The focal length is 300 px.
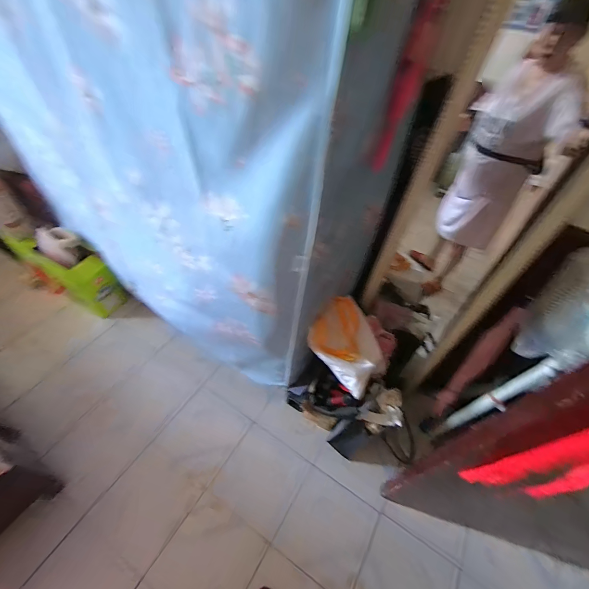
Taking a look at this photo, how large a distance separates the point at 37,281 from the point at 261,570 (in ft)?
5.18

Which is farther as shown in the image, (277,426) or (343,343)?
(277,426)

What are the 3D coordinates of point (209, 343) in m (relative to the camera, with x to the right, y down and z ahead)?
(-0.406, 0.232, 1.438)

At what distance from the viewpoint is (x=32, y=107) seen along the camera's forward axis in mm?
877

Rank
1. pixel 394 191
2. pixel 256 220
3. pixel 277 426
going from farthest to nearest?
pixel 277 426, pixel 394 191, pixel 256 220

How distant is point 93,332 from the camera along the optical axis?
1443 mm

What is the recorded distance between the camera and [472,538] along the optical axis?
113.5 centimetres

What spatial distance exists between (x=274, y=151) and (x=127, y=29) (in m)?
0.30

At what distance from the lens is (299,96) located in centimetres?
44.3

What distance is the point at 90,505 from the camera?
103.1cm

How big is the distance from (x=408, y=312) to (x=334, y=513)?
876 millimetres

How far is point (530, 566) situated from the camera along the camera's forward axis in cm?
102.9

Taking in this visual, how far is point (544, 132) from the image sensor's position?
129.4cm

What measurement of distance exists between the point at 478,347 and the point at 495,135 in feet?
3.33

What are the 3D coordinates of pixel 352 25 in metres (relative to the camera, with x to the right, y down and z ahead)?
(0.071, -0.329, 0.372)

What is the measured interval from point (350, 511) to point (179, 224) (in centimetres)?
114.3

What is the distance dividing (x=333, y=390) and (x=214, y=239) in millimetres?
705

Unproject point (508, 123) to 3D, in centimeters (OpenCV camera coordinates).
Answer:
(93.6, -74.8, 133.3)

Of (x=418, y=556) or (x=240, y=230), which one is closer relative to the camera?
(x=240, y=230)

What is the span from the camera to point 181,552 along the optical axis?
1.00m

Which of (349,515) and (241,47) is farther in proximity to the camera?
(349,515)

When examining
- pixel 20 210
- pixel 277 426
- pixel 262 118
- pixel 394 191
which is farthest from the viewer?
pixel 20 210

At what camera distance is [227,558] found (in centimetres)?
99.8
